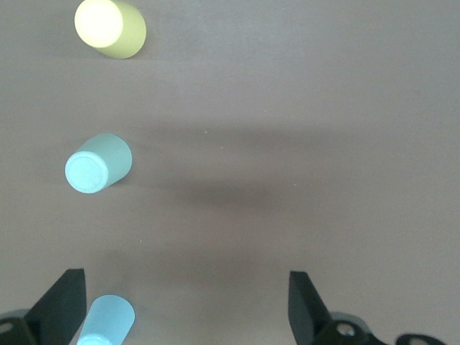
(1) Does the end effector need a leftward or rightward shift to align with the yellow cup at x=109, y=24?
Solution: left
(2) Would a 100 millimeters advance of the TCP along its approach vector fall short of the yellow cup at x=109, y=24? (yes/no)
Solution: yes
